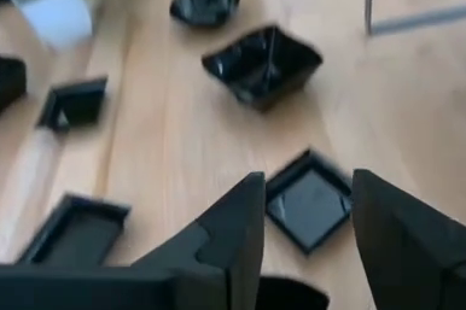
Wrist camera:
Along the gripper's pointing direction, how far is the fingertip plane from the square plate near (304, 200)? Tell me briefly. To be level with the square plate near (304, 200), the gripper must still advance 5.7 in.
